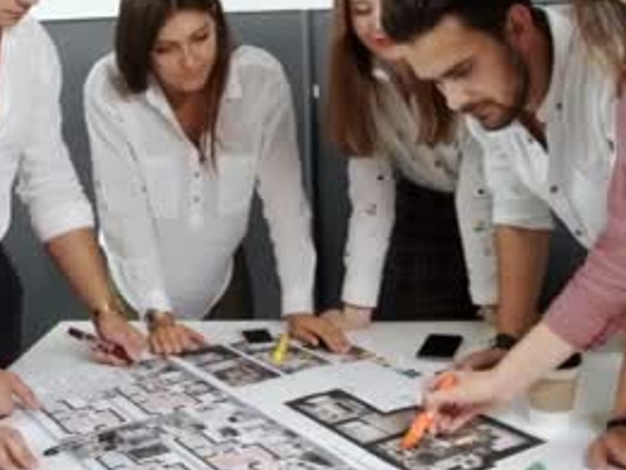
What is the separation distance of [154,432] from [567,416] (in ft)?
1.78

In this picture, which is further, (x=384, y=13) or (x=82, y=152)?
(x=82, y=152)

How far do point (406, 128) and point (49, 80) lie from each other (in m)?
0.70

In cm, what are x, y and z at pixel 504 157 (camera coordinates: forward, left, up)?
(173, -31, 13)

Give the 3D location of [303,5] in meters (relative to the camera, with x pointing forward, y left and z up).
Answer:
(2.86, 0.03, 0.62)

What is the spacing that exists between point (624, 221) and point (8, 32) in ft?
3.97

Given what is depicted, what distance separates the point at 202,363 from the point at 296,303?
0.43 metres

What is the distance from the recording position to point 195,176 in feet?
7.29

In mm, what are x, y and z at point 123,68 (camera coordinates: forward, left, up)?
(2039, 364, 321)

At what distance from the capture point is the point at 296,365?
1700mm

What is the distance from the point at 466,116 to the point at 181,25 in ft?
1.87

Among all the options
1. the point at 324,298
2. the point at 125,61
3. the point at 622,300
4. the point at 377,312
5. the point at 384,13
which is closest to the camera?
the point at 622,300

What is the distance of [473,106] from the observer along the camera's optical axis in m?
1.58

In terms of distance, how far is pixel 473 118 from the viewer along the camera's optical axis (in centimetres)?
167

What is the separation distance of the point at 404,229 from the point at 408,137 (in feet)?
0.98

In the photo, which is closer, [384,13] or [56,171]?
[384,13]

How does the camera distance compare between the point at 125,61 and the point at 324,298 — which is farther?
the point at 324,298

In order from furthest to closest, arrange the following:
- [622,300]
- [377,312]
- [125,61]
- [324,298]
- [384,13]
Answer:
[324,298]
[377,312]
[125,61]
[384,13]
[622,300]

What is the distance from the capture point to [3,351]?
2.09 meters

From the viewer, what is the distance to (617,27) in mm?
1242

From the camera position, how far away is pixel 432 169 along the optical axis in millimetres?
2127

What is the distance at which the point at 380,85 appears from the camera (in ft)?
6.73

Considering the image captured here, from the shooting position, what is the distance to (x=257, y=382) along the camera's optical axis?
5.29ft
